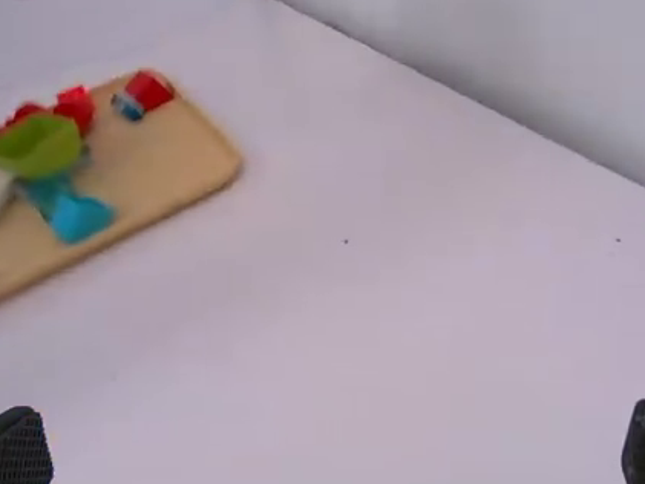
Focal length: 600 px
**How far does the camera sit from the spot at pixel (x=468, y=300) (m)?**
The spot at pixel (x=468, y=300) sits 0.36 m from the camera.

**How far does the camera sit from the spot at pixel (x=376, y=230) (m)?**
The spot at pixel (x=376, y=230) sits 0.42 m from the camera.

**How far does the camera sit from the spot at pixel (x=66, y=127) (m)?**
The spot at pixel (x=66, y=127) sits 0.53 m from the camera.

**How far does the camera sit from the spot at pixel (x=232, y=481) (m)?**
The spot at pixel (x=232, y=481) sits 0.31 m from the camera.

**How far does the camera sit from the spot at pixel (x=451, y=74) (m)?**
The spot at pixel (x=451, y=74) sits 0.57 m from the camera.

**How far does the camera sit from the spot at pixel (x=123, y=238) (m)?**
The spot at pixel (x=123, y=238) sits 0.47 m from the camera.

